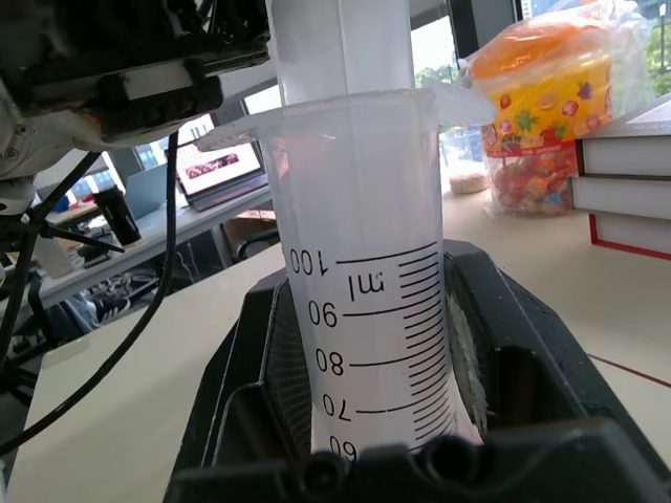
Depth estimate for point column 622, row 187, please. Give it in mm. about 329 mm
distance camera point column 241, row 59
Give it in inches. about 4.7 in
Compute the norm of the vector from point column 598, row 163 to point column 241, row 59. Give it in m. about 0.335 m
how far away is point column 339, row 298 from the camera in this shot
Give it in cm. about 7.3 cm
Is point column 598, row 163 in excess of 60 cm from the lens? no
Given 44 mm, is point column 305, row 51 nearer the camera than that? no
